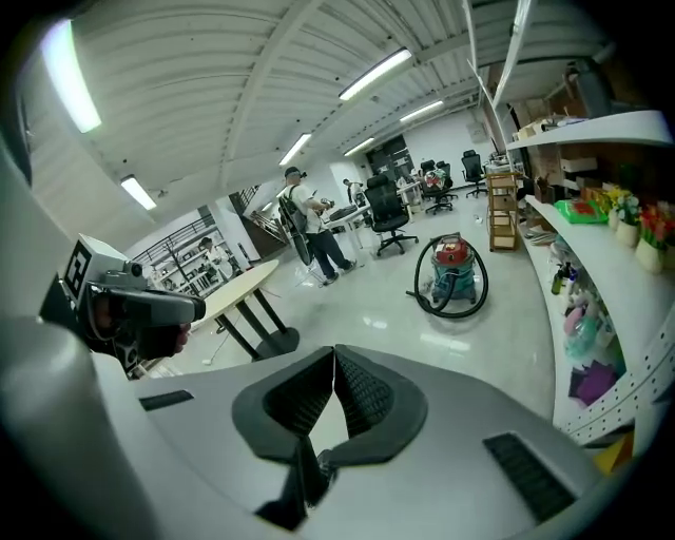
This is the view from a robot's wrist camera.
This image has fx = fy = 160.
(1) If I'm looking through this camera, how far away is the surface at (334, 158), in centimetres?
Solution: 508.6 cm
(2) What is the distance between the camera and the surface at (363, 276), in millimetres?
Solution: 2118 mm
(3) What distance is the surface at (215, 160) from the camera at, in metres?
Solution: 2.386 m
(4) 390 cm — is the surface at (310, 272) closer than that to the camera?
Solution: yes
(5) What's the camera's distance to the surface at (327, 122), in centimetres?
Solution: 283.8 cm
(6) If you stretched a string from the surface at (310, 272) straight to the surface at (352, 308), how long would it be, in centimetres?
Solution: 164.4 cm
